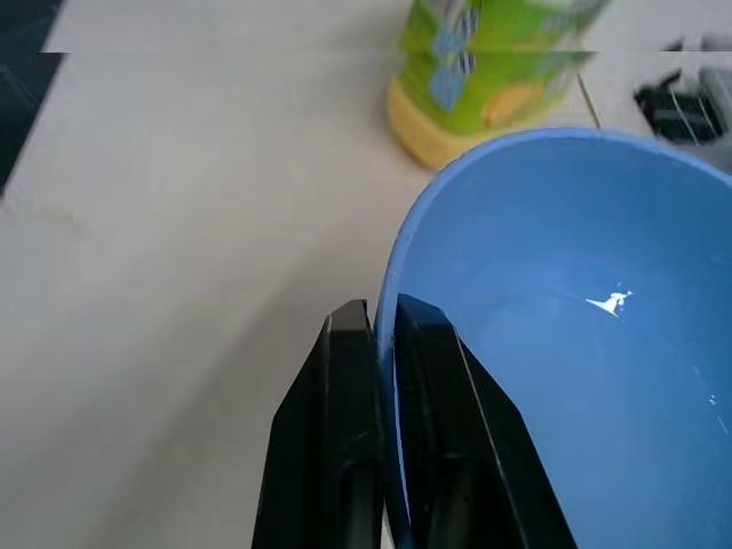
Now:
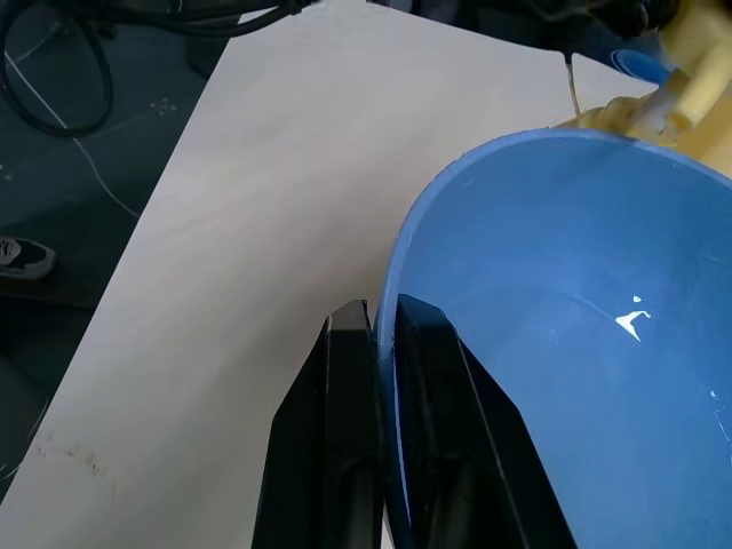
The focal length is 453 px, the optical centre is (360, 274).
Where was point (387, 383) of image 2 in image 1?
on the gripper
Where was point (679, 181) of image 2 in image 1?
moved
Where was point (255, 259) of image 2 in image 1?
[199, 43]
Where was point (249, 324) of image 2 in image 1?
[203, 99]
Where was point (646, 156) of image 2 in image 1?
moved
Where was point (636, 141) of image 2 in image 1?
moved
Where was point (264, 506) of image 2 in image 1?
on the gripper
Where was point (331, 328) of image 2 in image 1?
on the gripper
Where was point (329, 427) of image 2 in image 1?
on the gripper
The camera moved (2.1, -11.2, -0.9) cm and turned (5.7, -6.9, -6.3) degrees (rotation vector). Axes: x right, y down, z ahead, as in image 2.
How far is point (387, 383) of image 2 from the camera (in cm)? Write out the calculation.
In image 1: it moves with the camera, so can't triangulate
Depth by eye ≈ 7.9 cm
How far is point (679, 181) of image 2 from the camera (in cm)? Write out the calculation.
In image 1: it moved, so can't triangulate
Depth by eye ≈ 12.7 cm
